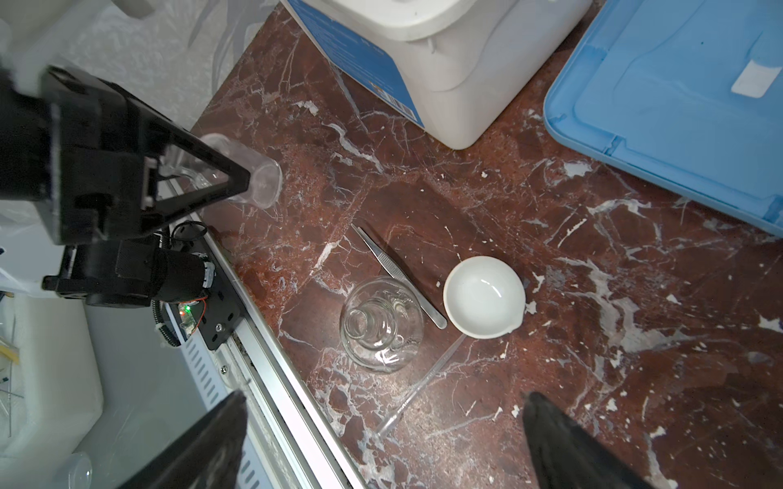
**if the gripper shifts left, is it moving toward the blue lid?
(A) Yes
(B) No**
B

**Imagine someone sliding the blue lid over to the small white dish seen at (482, 289). Right or left, in the image?
(A) right
(B) left**
B

**To bring the small white dish seen at (482, 289) over to the blue lid, does the robot need to move it down or up in the image?
(A) up
(B) down**
A

